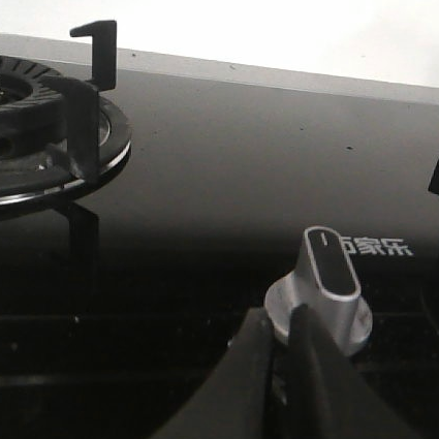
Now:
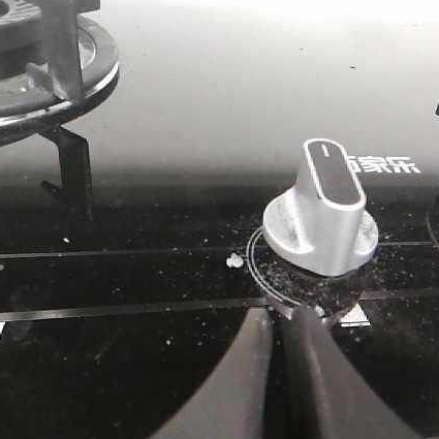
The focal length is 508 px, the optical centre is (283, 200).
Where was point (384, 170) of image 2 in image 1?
[379, 252]
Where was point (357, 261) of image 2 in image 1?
[353, 348]
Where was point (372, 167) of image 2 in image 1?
[367, 249]
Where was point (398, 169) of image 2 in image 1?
[391, 251]
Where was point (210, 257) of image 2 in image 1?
[212, 338]
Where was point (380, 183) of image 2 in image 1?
[375, 264]
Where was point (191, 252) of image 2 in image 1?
[194, 332]
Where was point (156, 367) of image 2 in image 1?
out of view
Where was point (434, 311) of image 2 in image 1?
[426, 398]
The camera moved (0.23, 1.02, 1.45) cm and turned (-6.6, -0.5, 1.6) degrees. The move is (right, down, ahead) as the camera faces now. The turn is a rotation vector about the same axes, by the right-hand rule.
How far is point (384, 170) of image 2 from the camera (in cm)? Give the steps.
Same point in image 1: (379, 252)
Lens distortion: small
Without the rotation = (379, 252) rotated by (6.6, 0.5, -1.6) degrees = (384, 191)
Parallax in y = 191 - 170 = 21 px
Pixels from centre = 191 - 200 = -9 px
Depth = (focal length * move down - pixels from centre * move ahead) / parallax = (508 * 1.02 - (-9) * 1.45) / 21 = (518.16 - (-13.05)) / 21 = 531.21 / 21 = 25.3 cm
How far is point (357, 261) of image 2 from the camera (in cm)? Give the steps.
Same point in image 1: (353, 348)
Lens distortion: small
Without the rotation = (353, 348) rotated by (6.6, 0.5, -1.6) degrees = (359, 284)
Parallax in y = 284 - 261 = 23 px
Pixels from centre = 284 - 200 = 84 px
Depth = (focal length * move down - pixels from centre * move ahead) / parallax = (508 * 1.02 - 84 * 1.45) / 23 = (518.16 - 121.8) / 23 = 396.36 / 23 = 17.2 cm
